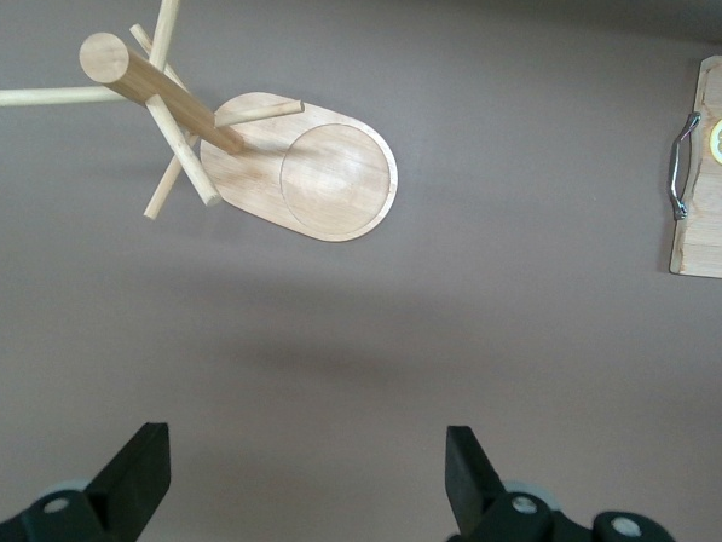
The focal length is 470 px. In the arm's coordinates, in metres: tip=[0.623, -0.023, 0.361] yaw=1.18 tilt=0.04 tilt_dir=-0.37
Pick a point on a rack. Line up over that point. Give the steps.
Rack: pixel (311, 167)
Spot straight below the gripper: (329, 270)
Gap right in the picture ≈ -0.017 m
Gap up in the picture ≈ 0.114 m
Picture right, in the arm's axes = (cos(yaw), sin(yaw)) = (cos(1.18), sin(1.18)) = (0.381, 0.925)
Picture up, in the arm's axes = (-sin(yaw), cos(yaw)) = (-0.925, 0.381)
Move = gap right × picture right + gap up × picture up = -0.017 × (0.381, 0.925) + 0.114 × (-0.925, 0.381) = (-0.112, 0.028) m
Goal = tip + move = (0.623, -0.023) + (-0.112, 0.028) = (0.511, 0.005) m
Length of the move = √((-0.112)² + 0.028²) = 0.115 m
Lined up to begin with (within 0.02 m)? 0.115 ≥ 0.02, so no
